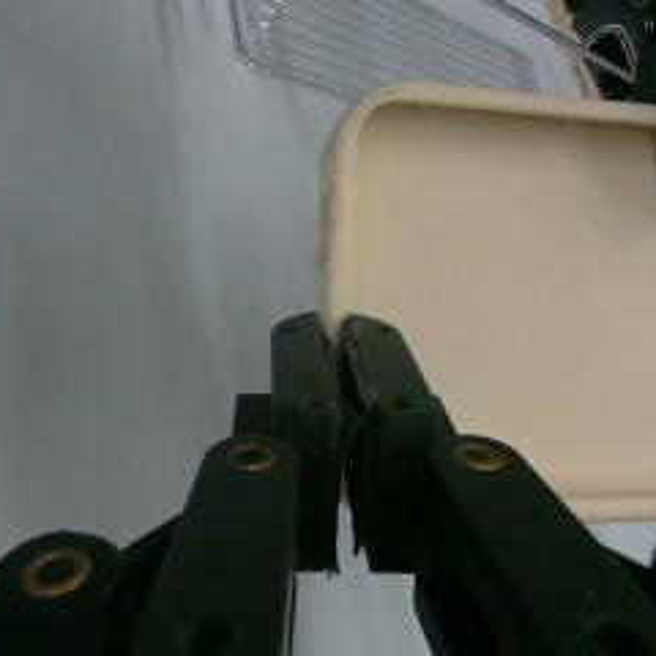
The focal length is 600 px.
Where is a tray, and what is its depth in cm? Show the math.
Pixel: (632, 337)
Opposite edges: (590, 102), (590, 517)
Size in the image = 517 − 102 = 415 px
Physical size ≈ 6.9 cm
Depth = focal length × physical size ÷ size in the image = 600 × 6.9 ÷ 415 = 10.0 cm
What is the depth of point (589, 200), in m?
0.102
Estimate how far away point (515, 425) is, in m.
0.101
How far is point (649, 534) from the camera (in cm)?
30.2
